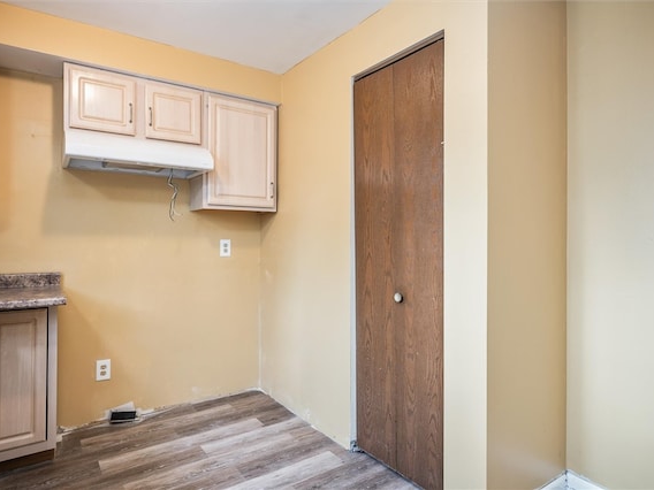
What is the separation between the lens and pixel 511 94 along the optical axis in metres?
1.62

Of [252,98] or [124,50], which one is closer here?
[124,50]

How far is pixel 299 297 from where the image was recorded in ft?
8.51

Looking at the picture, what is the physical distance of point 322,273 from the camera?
2.38 metres

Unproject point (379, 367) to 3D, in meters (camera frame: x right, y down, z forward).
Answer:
(0.27, 0.62, 2.03)

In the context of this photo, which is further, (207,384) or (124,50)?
(207,384)

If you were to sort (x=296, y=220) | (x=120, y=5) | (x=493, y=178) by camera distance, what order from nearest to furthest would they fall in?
1. (x=493, y=178)
2. (x=120, y=5)
3. (x=296, y=220)

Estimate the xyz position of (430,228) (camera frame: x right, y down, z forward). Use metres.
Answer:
(0.45, -0.07, 1.76)

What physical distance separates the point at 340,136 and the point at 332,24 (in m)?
0.58

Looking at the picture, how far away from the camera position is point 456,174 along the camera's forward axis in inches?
64.8

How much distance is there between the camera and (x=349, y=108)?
2.19m

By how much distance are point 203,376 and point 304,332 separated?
85 centimetres

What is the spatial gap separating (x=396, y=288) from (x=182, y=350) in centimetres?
163

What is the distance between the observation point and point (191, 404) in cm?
274

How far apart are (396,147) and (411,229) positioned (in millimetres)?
406

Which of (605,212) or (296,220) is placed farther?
(296,220)

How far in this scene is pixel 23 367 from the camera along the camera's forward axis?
1.89 metres

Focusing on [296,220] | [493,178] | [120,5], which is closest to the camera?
[493,178]

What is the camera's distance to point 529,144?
5.56 ft

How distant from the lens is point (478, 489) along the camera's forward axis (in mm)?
1566

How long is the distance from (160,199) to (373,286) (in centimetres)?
155

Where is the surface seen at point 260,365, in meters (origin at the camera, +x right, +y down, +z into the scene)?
(-0.50, 0.92, 3.03)

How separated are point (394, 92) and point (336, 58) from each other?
55 centimetres
